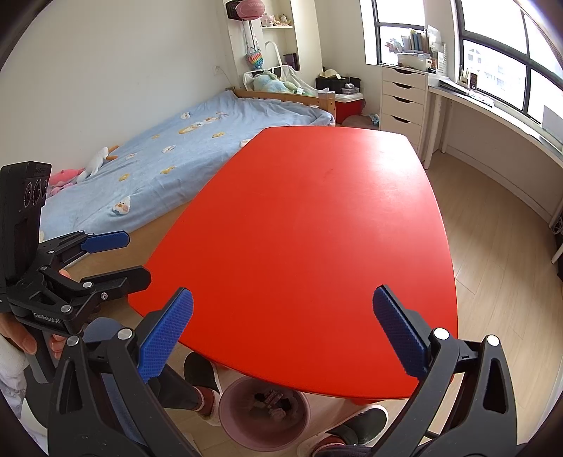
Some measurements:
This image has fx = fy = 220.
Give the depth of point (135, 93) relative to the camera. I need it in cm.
Around 114.0 centimetres
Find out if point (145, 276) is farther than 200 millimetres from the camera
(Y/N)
N
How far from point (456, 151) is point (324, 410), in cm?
Around 202.9 centimetres
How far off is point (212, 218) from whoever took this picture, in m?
Around 0.416 metres
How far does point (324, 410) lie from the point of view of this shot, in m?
Around 0.472 metres
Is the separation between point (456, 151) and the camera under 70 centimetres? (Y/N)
N
